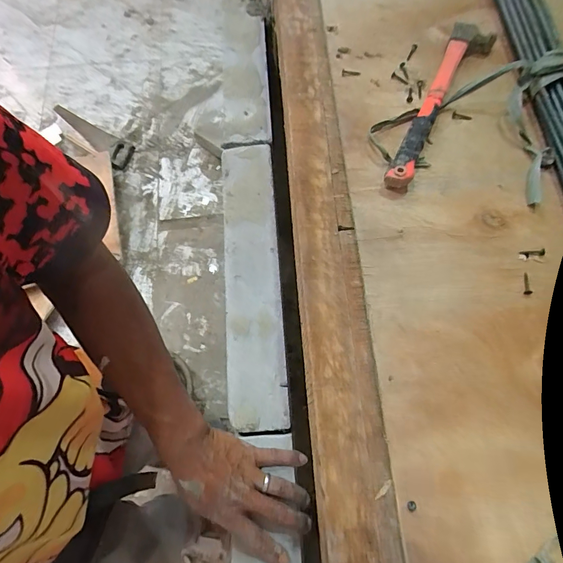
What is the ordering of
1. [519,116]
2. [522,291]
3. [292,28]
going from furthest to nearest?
1. [292,28]
2. [519,116]
3. [522,291]

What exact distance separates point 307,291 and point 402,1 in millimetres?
443

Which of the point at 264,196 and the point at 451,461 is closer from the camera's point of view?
the point at 451,461

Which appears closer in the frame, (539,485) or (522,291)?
(539,485)

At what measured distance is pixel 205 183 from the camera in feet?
4.70

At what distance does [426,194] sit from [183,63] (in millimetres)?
1520

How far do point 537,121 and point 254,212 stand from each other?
0.36 meters

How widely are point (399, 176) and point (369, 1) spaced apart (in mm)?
317

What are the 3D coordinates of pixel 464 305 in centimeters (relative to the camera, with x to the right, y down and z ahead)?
(18.3, 2.4, 37.8)

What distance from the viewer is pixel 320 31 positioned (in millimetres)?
508

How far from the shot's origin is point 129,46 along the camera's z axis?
1.60 meters

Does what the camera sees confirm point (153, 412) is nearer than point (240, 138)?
Yes

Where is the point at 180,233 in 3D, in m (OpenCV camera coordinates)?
(-0.370, -0.174, 1.377)

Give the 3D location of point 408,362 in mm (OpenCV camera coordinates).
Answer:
(123, 78, 363)

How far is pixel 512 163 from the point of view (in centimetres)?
43.1

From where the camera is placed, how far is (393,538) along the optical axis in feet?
1.05

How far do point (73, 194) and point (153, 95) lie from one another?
4.786 feet

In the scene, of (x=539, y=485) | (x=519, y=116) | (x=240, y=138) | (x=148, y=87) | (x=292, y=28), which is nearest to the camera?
(x=539, y=485)

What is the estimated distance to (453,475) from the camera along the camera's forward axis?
0.33 metres

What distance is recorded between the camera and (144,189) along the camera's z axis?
142.7 centimetres

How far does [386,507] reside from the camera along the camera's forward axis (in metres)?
0.33

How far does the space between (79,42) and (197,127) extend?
2.258 feet

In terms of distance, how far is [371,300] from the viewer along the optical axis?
383mm
